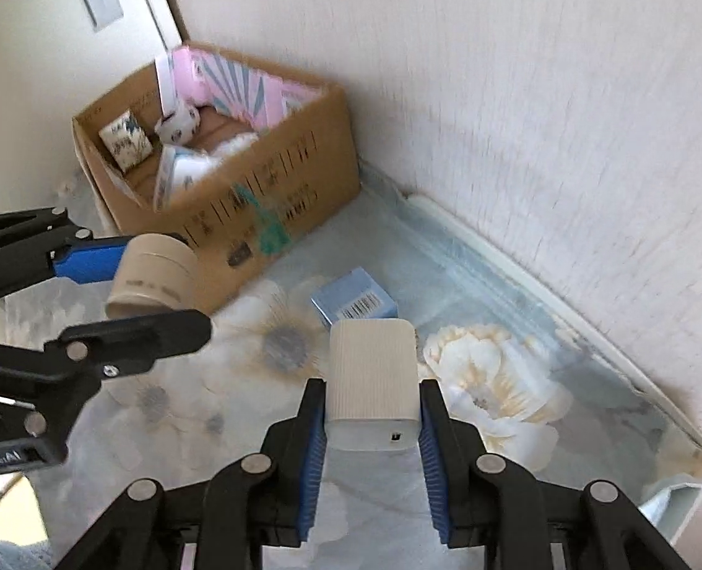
Input: How far away does the white ribbed box seen at (372, 378) sit from the point where this was shot? (Unit: metres)
Output: About 0.103 m.
Input: Now find how far the white ribbed box seen at (372, 378) is from the open cardboard box seen at (221, 171). (Unit: metres)
Output: About 0.145 m.
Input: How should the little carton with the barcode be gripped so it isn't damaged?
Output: Gently, without crushing its sides
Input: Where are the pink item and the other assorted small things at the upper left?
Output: They are inside the open cardboard box.
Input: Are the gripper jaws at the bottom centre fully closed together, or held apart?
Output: Held apart, around an object
